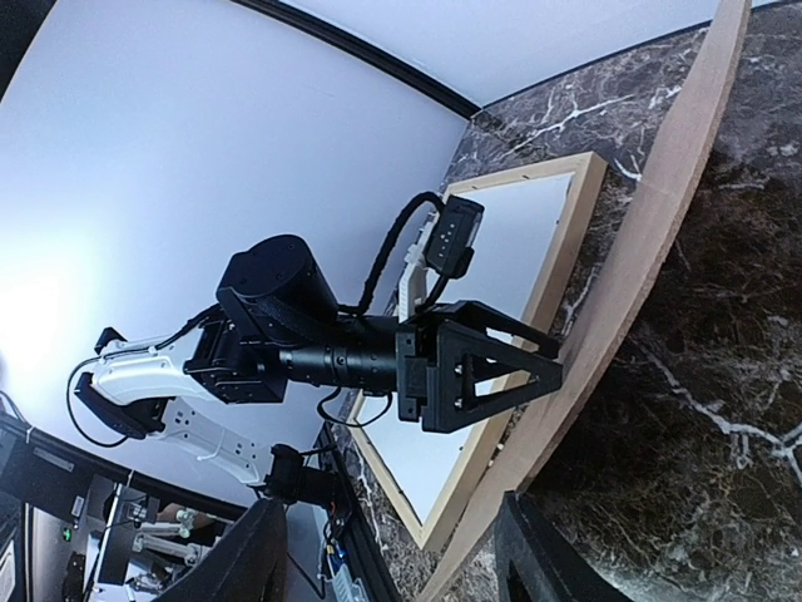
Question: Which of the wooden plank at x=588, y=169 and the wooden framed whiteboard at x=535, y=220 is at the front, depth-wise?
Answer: the wooden plank

